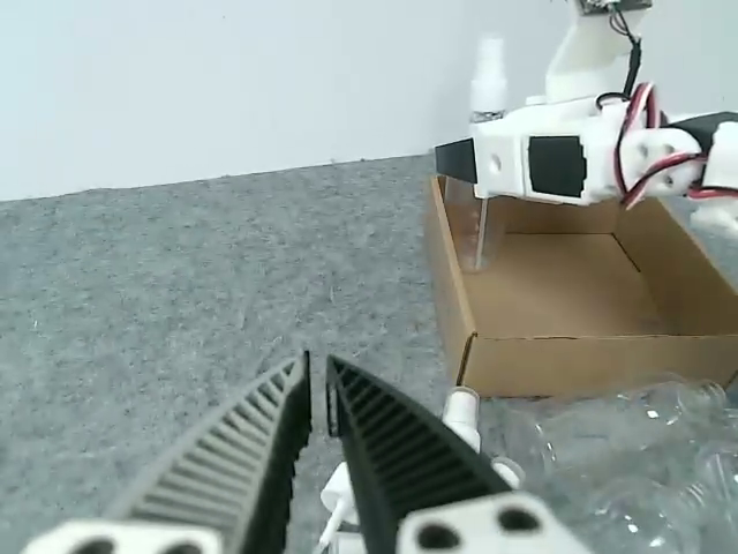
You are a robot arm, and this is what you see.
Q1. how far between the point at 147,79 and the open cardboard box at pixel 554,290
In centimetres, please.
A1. 39.2 cm

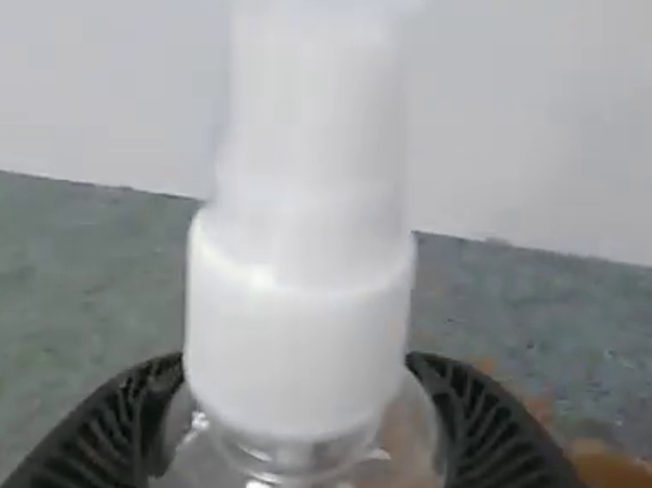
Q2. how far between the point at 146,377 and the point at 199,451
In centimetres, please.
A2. 1.4 cm

